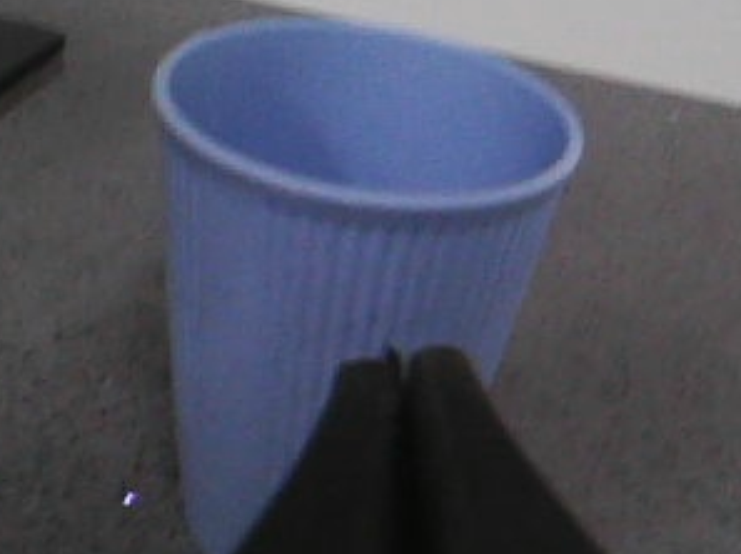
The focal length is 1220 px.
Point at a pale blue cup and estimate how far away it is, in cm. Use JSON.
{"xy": [305, 128], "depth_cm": 26.1}
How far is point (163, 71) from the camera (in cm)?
23.5
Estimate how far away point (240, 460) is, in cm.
23.4
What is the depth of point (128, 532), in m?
0.266
